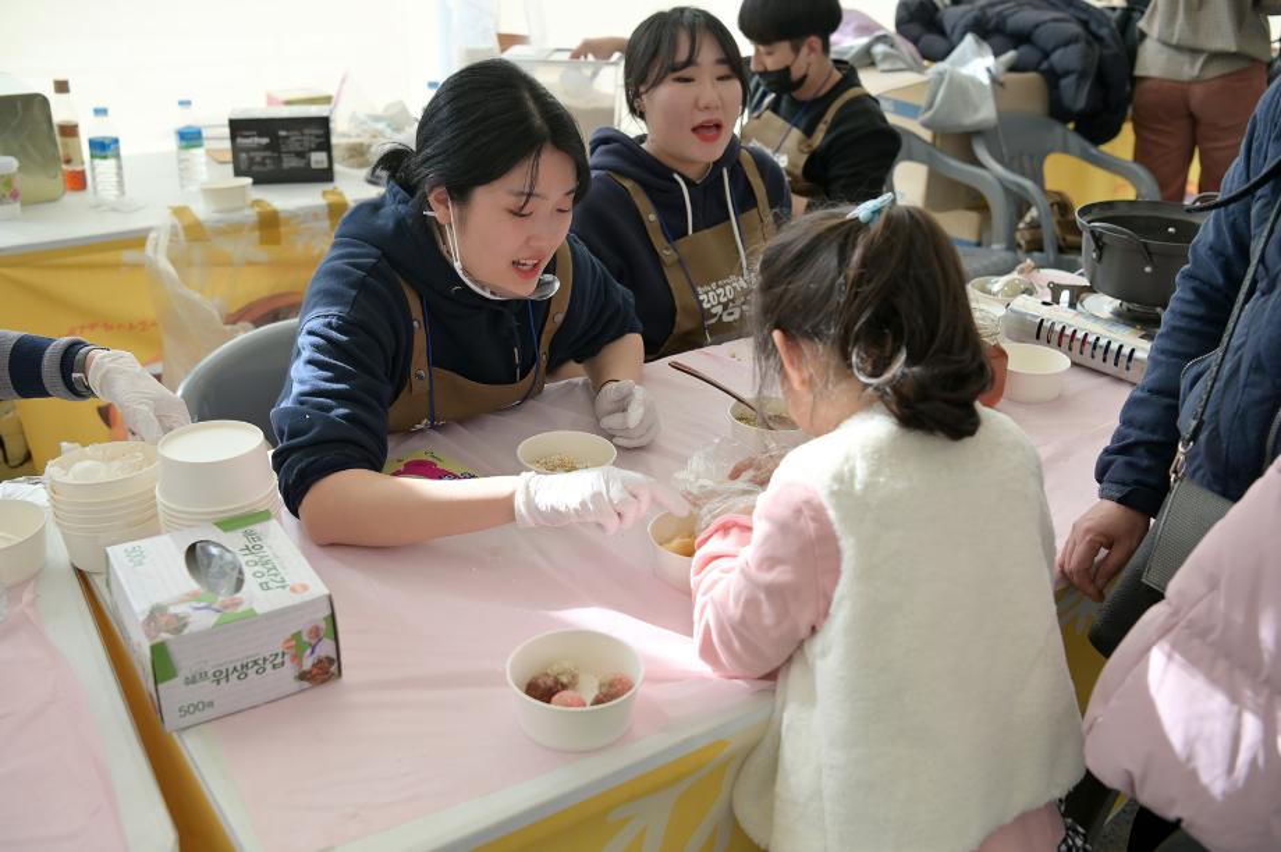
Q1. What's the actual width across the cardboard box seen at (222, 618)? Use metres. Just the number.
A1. 0.24

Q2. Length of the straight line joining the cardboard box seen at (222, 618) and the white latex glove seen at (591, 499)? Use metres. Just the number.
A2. 0.50

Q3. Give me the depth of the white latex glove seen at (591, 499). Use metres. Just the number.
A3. 1.96

